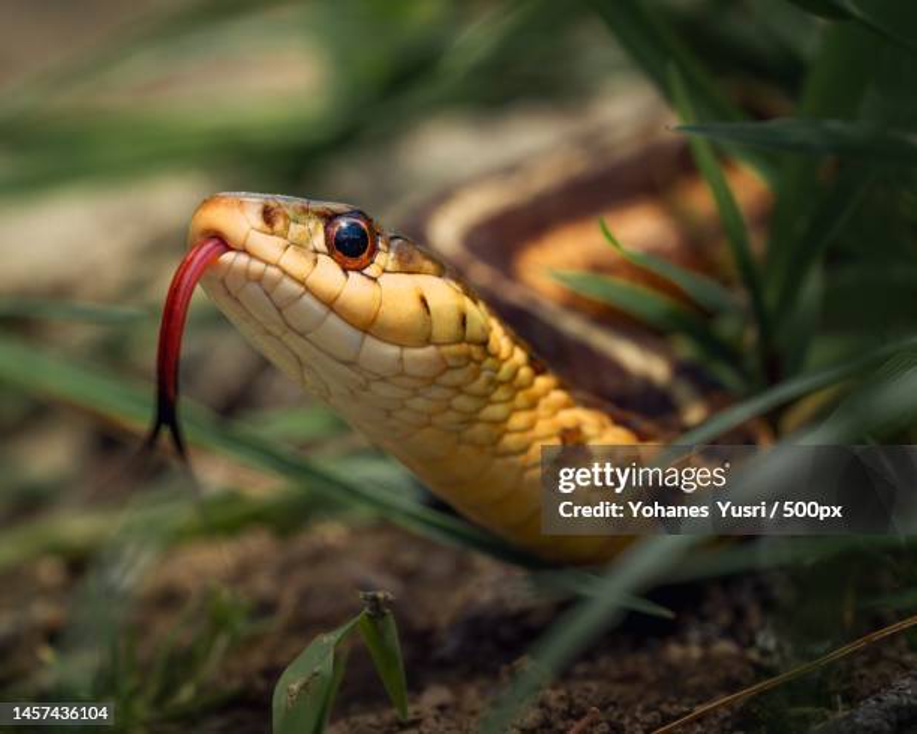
Estimate depth: pixel 824,526.
[1] 131 millimetres
[2] 249 millimetres
-> 1
camera to pixel 259,453 distance pls
[1] 309 millimetres
[2] 153 millimetres
[3] 37 millimetres
[4] 76 millimetres
-> 2
Guess how far the grass blade @ 727,216 is from the lens.
[1] 273 millimetres
[2] 150 millimetres
-> 2
What's the distance from my viewpoint to pixel 388,310?
[1] 386 millimetres
[2] 82 millimetres
[3] 137 millimetres
[4] 230 millimetres
-> 3
Not the pixel distance, the real one: how far is pixel 259,453 from the grass blade @ 727,216?
[1] 30 millimetres
[2] 64 millimetres
[3] 20 millimetres
[4] 44 millimetres
-> 4
From where this photo was taken, how far away is pixel 451,442?
[1] 245 millimetres
[2] 46 millimetres
[3] 140 millimetres
[4] 81 millimetres
-> 3
